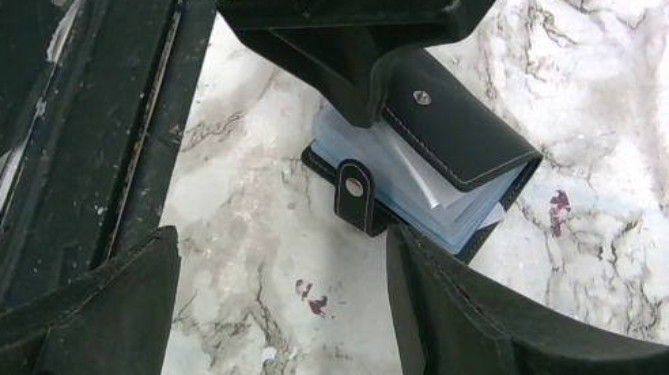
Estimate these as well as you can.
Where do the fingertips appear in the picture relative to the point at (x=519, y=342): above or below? In the picture, the fingertips are above the point at (x=519, y=342).
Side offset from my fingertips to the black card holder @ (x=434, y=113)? 2.6 in to the right to line up with the black card holder @ (x=434, y=113).
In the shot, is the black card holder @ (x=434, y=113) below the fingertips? No.
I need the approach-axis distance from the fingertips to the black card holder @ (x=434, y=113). That'd be 3.9 in.
